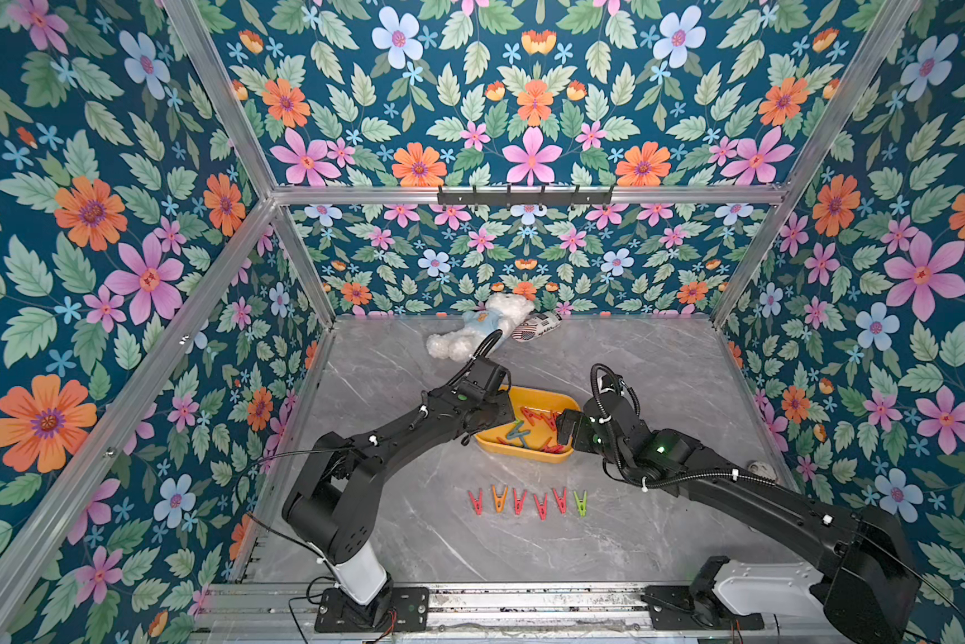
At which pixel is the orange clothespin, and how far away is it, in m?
(499, 501), 0.872 m
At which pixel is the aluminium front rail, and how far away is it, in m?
(247, 610), 0.765 m
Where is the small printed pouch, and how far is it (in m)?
(539, 322), 1.164 m
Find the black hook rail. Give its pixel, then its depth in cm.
(475, 199), 95.0 cm
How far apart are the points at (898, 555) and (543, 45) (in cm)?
88.9
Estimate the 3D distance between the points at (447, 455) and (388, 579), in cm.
32.4
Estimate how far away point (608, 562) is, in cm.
81.0
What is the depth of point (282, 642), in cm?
73.3
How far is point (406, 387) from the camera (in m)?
1.07
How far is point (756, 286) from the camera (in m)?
1.09
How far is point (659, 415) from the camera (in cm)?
102.2
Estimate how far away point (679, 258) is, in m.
1.11
